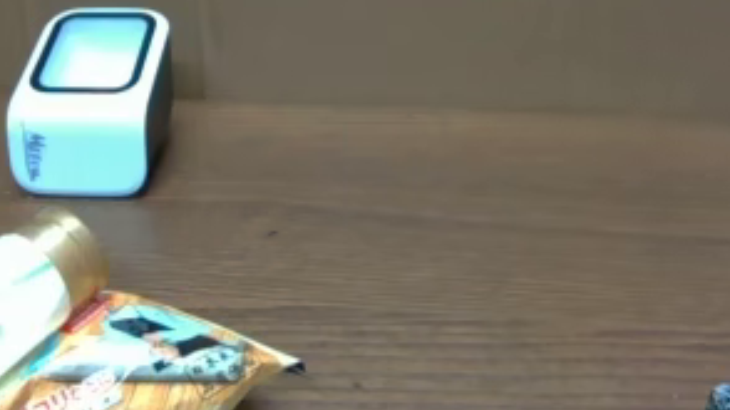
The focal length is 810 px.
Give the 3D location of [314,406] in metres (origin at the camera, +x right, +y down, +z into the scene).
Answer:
(-0.023, 0.086, 0.357)

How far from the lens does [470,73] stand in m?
0.62

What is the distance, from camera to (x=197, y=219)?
488 millimetres

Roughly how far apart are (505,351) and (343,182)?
0.18 metres

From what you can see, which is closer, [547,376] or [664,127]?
[547,376]

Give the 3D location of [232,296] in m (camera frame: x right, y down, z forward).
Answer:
(-0.070, 0.047, 0.422)

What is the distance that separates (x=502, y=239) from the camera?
0.47 m

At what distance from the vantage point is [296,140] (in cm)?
58.3

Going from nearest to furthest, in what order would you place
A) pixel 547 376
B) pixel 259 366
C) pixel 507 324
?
pixel 259 366 → pixel 547 376 → pixel 507 324

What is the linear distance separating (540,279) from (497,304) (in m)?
0.03

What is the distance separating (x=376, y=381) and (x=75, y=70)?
0.29 meters

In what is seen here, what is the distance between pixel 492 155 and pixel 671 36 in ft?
0.53

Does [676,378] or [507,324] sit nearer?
[676,378]

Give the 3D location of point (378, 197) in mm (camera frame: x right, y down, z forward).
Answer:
(8, -5, 512)

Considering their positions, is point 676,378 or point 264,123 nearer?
point 676,378

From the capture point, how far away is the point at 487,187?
52.7 cm

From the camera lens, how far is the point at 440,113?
0.62 m

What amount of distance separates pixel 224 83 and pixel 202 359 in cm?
37.2

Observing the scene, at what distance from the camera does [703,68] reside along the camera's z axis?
1.978 ft

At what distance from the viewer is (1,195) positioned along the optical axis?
50.7cm

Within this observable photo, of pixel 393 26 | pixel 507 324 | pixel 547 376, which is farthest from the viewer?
pixel 393 26

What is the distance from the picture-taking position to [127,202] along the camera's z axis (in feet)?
1.65

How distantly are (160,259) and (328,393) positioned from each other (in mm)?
141
